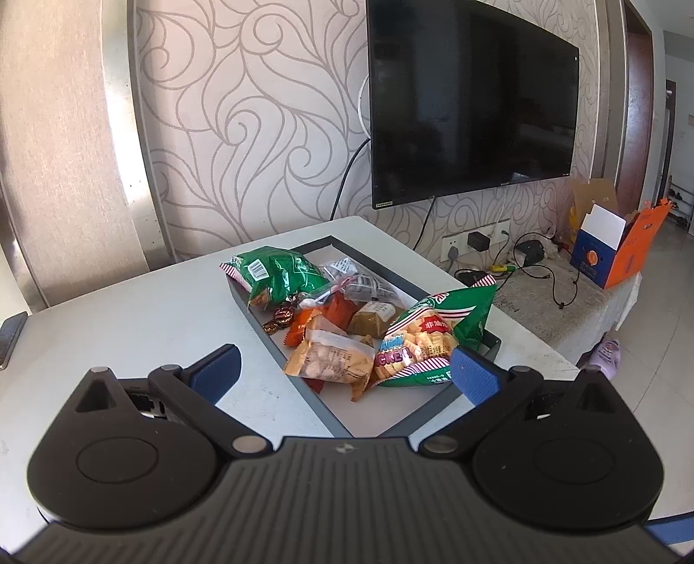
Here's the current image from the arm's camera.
The spot at (573, 298) vs the spot at (215, 433): how much deeper into the scene is the first? Tell me briefly.

34.6in behind.

Between the spot at (75, 244) and the spot at (607, 340), what's the distance? Tell me briefly.

Roughly 80.4in in a straight line.

With the spot at (188, 256) as zero, what's the depth of the spot at (605, 342)? Tell me briefly.

About 21.4in further away.

Which one is deeper in the image, the spot at (75, 244) or the spot at (607, 340)? Tell me briefly.

The spot at (607, 340) is more distant.

So how far is the spot at (188, 256) from the spot at (541, 213)? Tell me briefly.

I'd say 51.1in.

